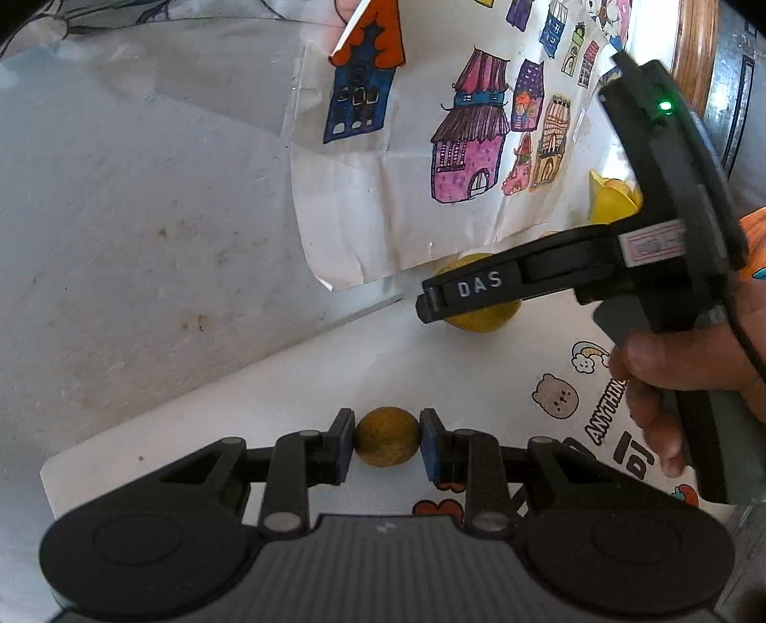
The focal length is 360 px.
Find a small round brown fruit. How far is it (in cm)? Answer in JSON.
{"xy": [387, 438], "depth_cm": 13.6}
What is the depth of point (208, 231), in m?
0.14
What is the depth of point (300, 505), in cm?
6.5
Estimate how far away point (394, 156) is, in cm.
17.8
